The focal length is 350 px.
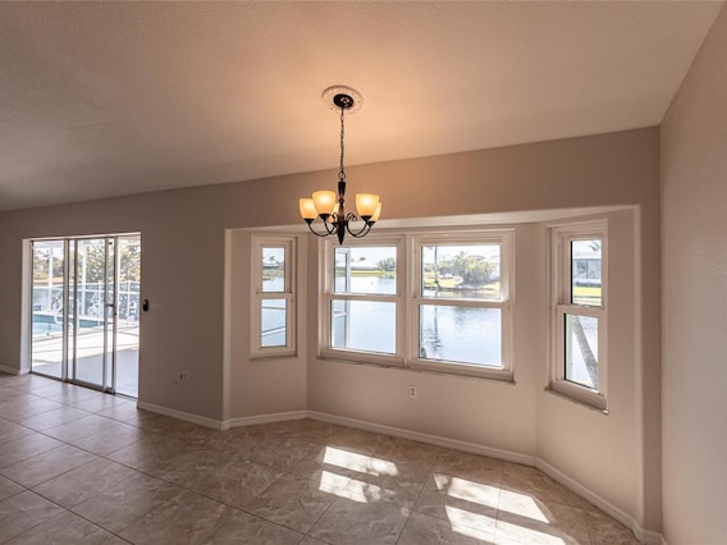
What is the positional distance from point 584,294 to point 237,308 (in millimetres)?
3172

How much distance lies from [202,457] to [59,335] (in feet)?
12.7

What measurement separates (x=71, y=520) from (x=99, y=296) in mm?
3275

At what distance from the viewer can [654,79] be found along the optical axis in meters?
1.90

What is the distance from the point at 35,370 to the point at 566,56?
7.56 meters

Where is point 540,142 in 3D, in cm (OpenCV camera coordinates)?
(123, -91, 251)

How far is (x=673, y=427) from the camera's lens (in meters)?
2.02

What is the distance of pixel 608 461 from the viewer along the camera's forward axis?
8.09ft

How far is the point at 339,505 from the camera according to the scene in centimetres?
242

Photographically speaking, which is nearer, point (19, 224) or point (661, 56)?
point (661, 56)

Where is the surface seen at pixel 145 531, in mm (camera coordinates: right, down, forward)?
(-1364, 1614, 2104)

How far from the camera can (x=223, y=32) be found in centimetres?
178

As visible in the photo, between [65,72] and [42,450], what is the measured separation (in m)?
3.18

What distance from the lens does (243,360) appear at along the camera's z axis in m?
3.67

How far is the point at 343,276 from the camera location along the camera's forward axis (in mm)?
3851

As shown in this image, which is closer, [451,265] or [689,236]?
[689,236]

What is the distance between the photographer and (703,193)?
1.66 metres

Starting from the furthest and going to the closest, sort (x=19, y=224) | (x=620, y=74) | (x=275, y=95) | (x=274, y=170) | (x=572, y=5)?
(x=19, y=224), (x=274, y=170), (x=275, y=95), (x=620, y=74), (x=572, y=5)

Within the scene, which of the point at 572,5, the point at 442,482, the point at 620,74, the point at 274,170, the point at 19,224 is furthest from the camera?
the point at 19,224

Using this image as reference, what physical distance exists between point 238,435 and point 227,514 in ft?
3.83

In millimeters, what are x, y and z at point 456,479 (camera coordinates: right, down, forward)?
(721, 1624, 2786)

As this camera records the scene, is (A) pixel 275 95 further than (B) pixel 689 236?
Yes

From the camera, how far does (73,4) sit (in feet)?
5.41
